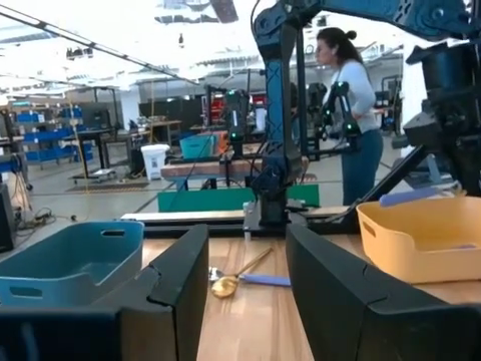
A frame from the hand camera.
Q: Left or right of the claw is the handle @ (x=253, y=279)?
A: Right.
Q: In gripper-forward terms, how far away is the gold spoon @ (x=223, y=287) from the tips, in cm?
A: 28.9cm.
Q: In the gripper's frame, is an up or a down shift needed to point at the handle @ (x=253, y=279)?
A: Down.
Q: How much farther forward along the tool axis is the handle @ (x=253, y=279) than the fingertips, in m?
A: 0.306m.
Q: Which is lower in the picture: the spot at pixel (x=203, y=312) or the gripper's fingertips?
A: The spot at pixel (x=203, y=312).
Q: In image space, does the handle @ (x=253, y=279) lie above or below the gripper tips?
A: Below.
